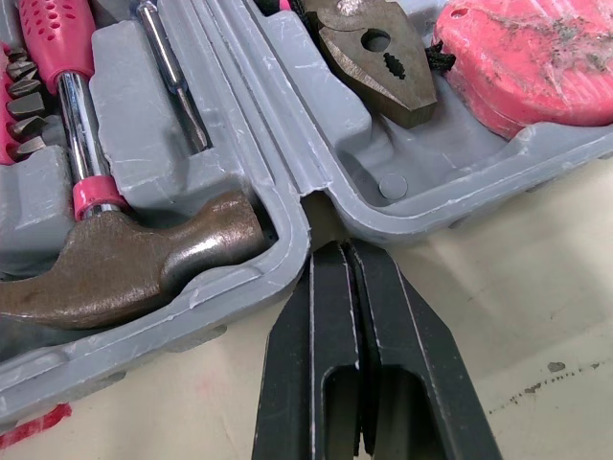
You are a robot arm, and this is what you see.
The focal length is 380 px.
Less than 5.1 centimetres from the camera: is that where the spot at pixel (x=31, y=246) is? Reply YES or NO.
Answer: NO
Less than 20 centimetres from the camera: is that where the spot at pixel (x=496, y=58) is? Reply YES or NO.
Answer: YES
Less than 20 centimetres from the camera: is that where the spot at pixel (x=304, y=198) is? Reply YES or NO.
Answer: YES
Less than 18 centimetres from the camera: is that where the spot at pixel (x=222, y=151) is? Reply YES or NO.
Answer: YES
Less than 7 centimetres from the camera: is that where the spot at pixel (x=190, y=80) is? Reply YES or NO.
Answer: NO
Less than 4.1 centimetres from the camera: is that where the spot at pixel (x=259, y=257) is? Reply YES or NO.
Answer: NO
